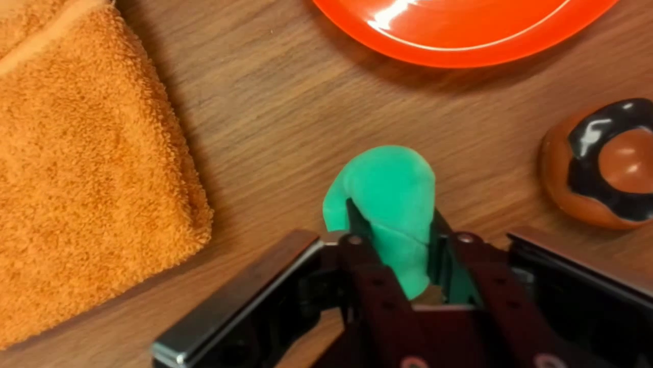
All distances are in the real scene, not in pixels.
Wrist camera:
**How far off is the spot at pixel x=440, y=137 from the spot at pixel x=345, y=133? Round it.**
I get 5 cm.

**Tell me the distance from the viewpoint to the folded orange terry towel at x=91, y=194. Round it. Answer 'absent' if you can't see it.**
Somewhere near 21 cm.

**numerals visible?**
nope

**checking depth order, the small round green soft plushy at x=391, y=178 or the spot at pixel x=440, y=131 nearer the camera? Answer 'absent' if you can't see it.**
It's the small round green soft plushy at x=391, y=178.

